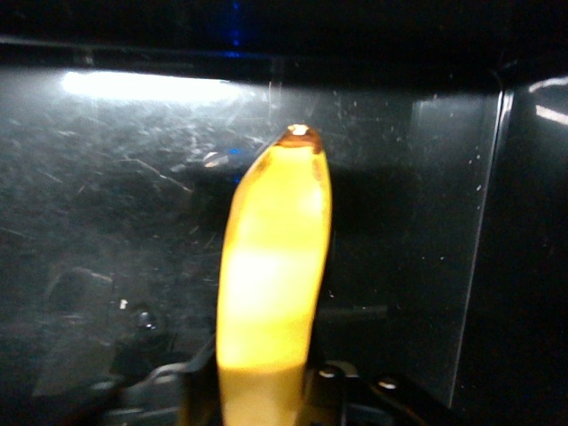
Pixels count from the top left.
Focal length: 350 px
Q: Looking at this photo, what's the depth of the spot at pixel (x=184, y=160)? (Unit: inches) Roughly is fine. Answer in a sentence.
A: Measured from the camera, the spot at pixel (x=184, y=160) is 5 inches away.
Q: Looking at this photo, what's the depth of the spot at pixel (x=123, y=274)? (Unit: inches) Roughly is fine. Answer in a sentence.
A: Measured from the camera, the spot at pixel (x=123, y=274) is 6 inches away.
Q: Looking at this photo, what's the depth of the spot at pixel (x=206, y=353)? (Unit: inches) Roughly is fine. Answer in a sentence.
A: Measured from the camera, the spot at pixel (x=206, y=353) is 5 inches away.
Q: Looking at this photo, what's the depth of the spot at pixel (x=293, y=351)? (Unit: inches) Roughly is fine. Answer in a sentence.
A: Measured from the camera, the spot at pixel (x=293, y=351) is 5 inches away.
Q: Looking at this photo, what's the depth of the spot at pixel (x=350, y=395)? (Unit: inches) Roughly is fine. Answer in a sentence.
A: Measured from the camera, the spot at pixel (x=350, y=395) is 4 inches away.
